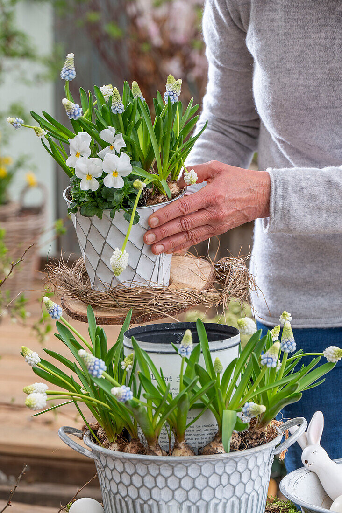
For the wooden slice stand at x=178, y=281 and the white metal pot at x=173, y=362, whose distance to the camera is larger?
wooden slice stand

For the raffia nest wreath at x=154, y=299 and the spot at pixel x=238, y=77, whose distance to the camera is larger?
spot at pixel x=238, y=77

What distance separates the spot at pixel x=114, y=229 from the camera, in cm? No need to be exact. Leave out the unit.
106

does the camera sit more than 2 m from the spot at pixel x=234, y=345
No.

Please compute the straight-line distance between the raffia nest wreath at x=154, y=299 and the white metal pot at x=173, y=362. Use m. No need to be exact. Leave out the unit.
0.13

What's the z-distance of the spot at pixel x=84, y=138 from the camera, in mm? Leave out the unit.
1000

